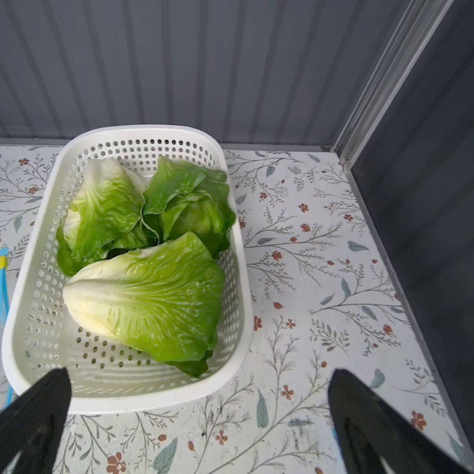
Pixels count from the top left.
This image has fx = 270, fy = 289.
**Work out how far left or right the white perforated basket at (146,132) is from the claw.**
It comes to 9.1 cm to the left.

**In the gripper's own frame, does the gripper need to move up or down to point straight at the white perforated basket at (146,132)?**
It's up in the gripper's frame.

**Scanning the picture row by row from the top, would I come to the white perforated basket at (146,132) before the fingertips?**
Yes.

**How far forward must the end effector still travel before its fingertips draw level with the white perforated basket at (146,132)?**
Around 37.1 cm forward.

